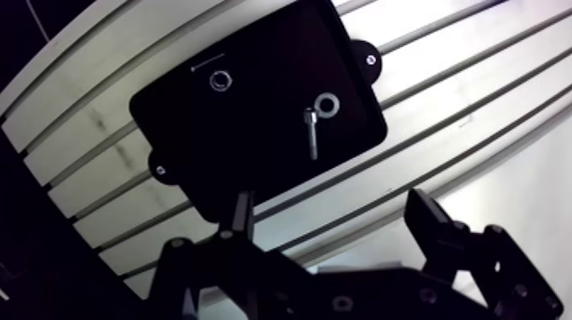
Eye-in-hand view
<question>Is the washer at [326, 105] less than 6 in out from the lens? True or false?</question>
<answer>false</answer>
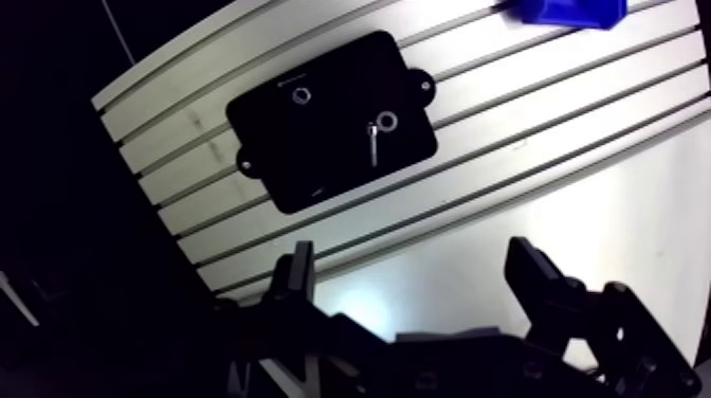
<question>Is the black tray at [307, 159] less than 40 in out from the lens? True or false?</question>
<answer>true</answer>
